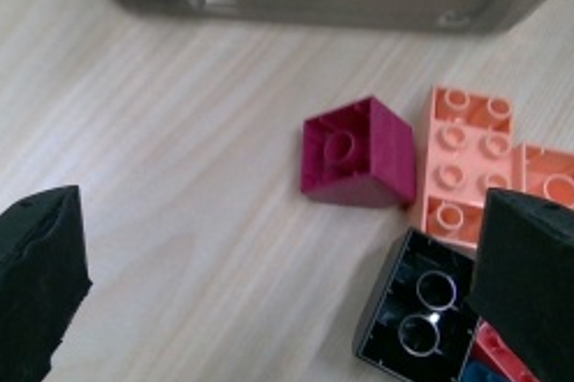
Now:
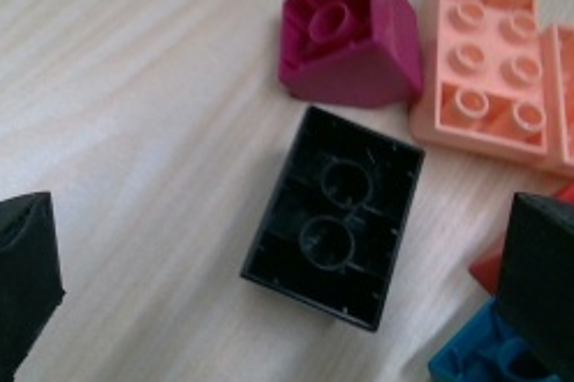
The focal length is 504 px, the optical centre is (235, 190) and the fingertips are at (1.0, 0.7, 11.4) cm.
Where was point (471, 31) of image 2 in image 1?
[453, 151]
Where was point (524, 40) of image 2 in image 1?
[497, 157]
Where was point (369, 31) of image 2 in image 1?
[368, 163]
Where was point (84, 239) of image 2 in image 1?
[156, 320]
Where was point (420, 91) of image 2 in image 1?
[411, 200]
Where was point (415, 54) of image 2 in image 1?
[409, 169]
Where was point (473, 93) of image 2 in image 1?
[451, 209]
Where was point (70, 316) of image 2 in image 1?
[148, 379]
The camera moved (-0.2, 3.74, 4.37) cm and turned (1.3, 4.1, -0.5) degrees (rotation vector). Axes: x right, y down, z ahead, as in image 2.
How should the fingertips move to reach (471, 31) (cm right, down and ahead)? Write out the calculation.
In image 1: (453, 151)
Lens distortion: small
With the camera's turn undone = (453, 151) rotated by (-1.3, -4.1, 0.5) degrees = (411, 165)
Parallax in y = 165 - 31 = 134 px
Pixels from centre = 165 - 190 = -25 px
Depth = (focal length * move down - pixels from centre * move ahead) / parallax = (504 * 3.74 - (-25) * 4.37) / 134 = (1884.96 - (-109.25)) / 134 = 1994.21 / 134 = 14.9 cm
Right of the camera = (x - centre x) * depth / focal length = (471 - 235) * 14.9 / 504 = 7.0 cm
Down from the camera = (y - centre y) * depth / focal length = (31 - 190) * 14.9 / 504 = -4.7 cm
Offset = (right, down, depth) - fingertips = (7.0, -4.7, 14.9) - (1.0, 0.7, 11.4) = (6.0, -5.4, 3.5) cm
Would closing now pinch that exact spot? no
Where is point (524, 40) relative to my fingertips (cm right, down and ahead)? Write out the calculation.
In image 1: (497, 157)
Lens distortion: small
With the camera's turn undone = (497, 157) rotated by (-1.3, -4.1, 0.5) degrees = (453, 171)
Parallax in y = 171 - 40 = 131 px
Pixels from centre = 171 - 190 = -19 px
Depth = (focal length * move down - pixels from centre * move ahead) / parallax = (504 * 3.74 - (-19) * 4.37) / 131 = (1884.96 - (-83.03)) / 131 = 1967.99 / 131 = 15.0 cm
Right of the camera = (x - centre x) * depth / focal length = (524 - 235) * 15.0 / 504 = 8.6 cm
Down from the camera = (y - centre y) * depth / focal length = (40 - 190) * 15.0 / 504 = -4.5 cm
Offset = (right, down, depth) - fingertips = (8.6, -4.5, 15.0) - (1.0, 0.7, 11.4) = (7.6, -5.2, 3.6) cm
Would closing now pinch that exact spot? no
